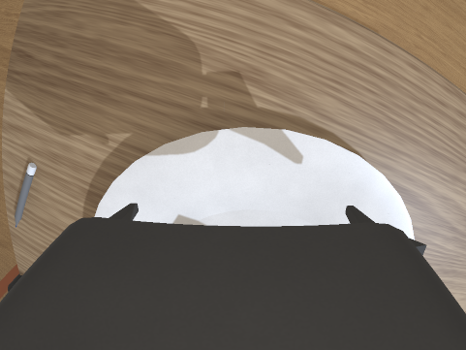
1. From the wrist camera view, is the pen on the gripper's left side?
yep
2. Quick check: fingertips to the pen, along the approach axis, how far, in centimetres?
3.1 cm
3. what in-plane offset gets the end effector aligned with point (257,74) in the wrist cam view
(Unit: centimetres)
right: 0.9 cm, then up: 6.2 cm
4. How far the fingers are from point (349,103), in centimetres?
8.9 cm
